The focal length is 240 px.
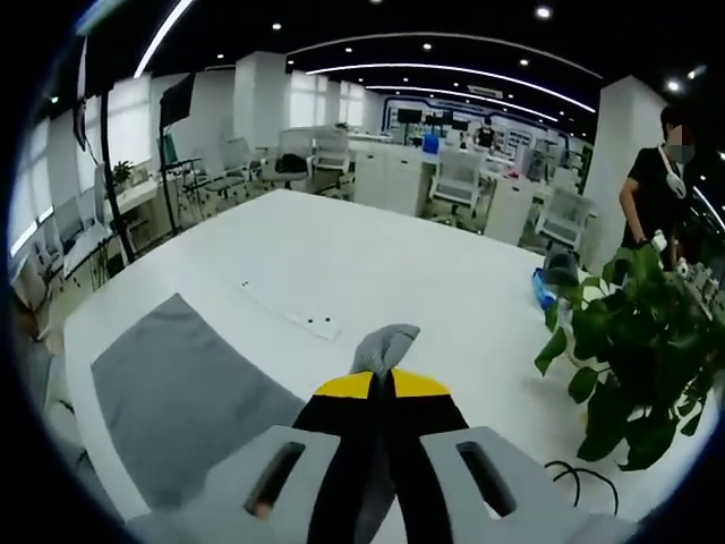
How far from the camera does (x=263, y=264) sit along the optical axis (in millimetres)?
567

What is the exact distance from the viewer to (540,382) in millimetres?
322

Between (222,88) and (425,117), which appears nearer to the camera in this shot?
(222,88)

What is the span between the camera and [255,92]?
10.350ft

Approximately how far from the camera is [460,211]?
284.7cm

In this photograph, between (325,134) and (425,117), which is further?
(425,117)

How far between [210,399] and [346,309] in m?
0.308

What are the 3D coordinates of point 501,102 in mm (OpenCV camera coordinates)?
(3307, -4218, 4450)

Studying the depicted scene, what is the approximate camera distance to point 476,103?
16.042 feet

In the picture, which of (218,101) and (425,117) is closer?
(218,101)

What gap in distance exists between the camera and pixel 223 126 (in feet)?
11.611

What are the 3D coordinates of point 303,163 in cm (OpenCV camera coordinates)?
(-80.1, -117.0, 248.6)

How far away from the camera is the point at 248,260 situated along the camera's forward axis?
57.9 cm

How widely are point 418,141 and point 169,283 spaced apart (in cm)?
599.1

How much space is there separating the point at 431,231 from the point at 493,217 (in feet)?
6.295

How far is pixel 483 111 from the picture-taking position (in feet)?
16.234

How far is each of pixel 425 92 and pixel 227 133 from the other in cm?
508.2
